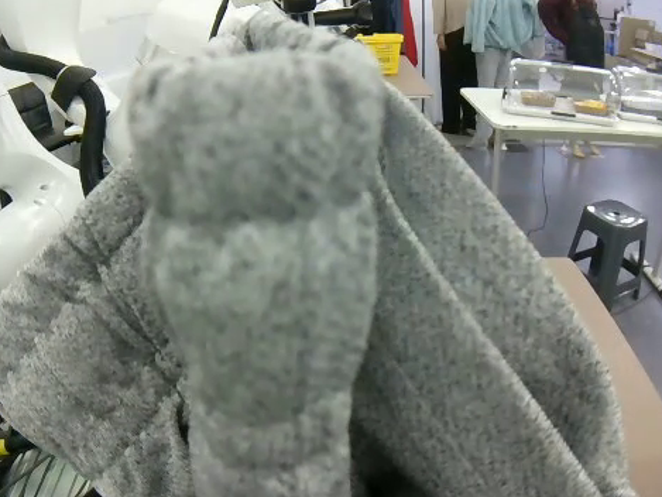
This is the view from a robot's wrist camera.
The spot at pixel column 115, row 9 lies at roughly 226.1 centimetres from the camera.
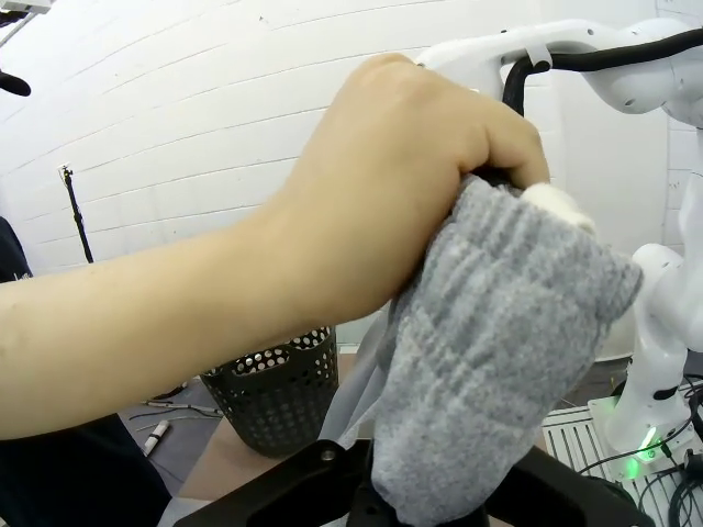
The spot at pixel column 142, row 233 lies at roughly 201.4 centimetres from the camera.
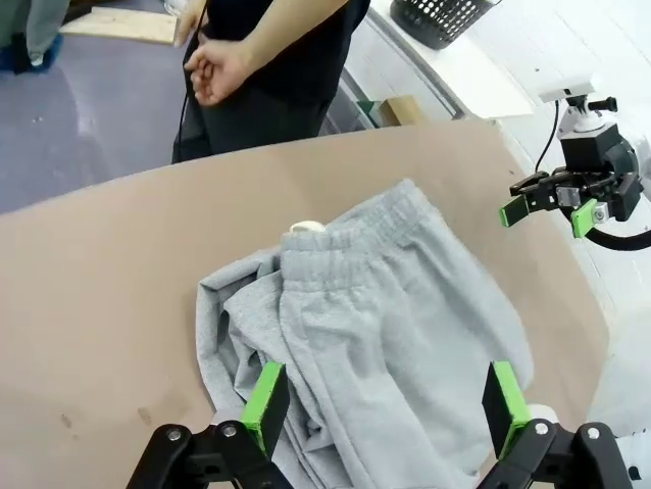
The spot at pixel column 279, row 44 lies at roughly 44.1 centimetres from the camera.
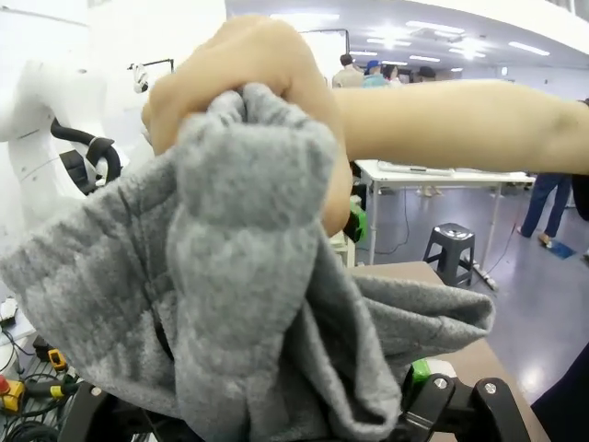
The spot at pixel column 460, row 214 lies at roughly 343.1 centimetres from the camera.
